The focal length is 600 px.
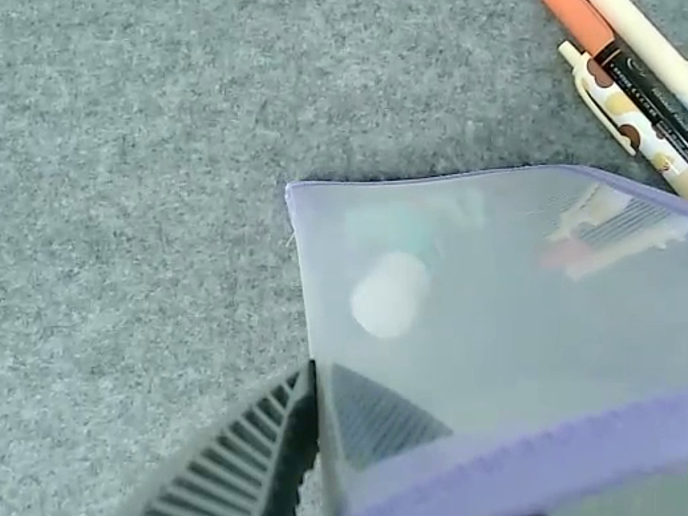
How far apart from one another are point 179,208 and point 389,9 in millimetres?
133

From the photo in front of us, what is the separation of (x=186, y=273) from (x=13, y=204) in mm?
88

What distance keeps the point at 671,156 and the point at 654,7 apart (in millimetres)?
72

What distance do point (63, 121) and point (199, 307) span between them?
0.359 ft

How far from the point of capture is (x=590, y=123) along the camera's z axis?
0.877 feet

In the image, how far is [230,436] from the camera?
0.350 feet

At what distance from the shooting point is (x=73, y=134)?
0.288 m

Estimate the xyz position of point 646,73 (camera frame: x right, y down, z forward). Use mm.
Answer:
(132, -80, 262)

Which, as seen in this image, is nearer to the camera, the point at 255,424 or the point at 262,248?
the point at 255,424

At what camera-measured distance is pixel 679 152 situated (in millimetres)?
255

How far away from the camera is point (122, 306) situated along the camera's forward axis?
0.276 m

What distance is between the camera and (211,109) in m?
0.284

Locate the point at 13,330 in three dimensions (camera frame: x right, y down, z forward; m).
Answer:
(-0.150, 0.033, 0.280)

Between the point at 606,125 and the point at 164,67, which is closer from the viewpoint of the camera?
the point at 606,125

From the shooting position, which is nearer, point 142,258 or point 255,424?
point 255,424

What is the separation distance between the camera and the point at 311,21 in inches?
11.22

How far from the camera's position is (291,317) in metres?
0.269
